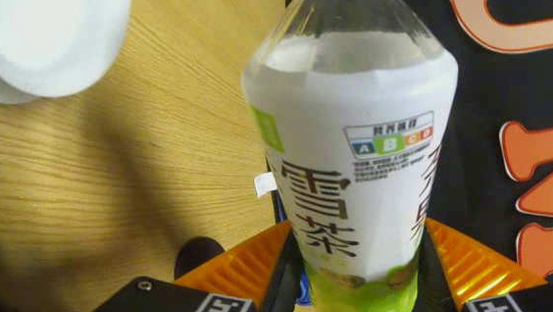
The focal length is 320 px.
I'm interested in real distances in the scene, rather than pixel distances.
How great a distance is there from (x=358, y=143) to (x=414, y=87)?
1.9cm

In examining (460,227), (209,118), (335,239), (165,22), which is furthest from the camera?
(460,227)

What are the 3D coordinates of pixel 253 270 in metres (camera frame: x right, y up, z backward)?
(-0.011, -0.049, -0.113)

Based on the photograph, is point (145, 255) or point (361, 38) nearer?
point (361, 38)

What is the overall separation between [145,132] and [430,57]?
22.4 cm

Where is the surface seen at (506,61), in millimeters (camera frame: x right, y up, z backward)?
(414, 180, -441)

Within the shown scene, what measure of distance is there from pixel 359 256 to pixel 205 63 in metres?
0.301

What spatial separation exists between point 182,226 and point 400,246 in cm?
20.8

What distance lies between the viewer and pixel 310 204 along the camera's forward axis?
8.9 cm

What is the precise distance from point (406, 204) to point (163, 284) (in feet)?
0.270

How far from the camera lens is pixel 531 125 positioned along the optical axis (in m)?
0.414

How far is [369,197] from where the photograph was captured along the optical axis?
79mm

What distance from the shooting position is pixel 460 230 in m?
0.450

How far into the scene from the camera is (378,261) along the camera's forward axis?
0.102 metres

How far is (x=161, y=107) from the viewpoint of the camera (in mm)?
261

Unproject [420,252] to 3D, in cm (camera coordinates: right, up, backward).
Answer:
(5.5, -4.9, -11.8)

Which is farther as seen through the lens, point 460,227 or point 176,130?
point 460,227

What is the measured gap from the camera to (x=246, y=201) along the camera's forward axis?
0.385 meters

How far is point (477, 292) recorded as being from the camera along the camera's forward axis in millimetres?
77

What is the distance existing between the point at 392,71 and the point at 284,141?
32 mm

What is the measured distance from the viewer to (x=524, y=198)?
40.4 cm

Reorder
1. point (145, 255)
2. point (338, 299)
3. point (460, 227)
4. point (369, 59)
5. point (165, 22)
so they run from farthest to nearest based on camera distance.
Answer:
point (460, 227) > point (165, 22) > point (145, 255) > point (338, 299) > point (369, 59)

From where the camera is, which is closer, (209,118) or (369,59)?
(369,59)
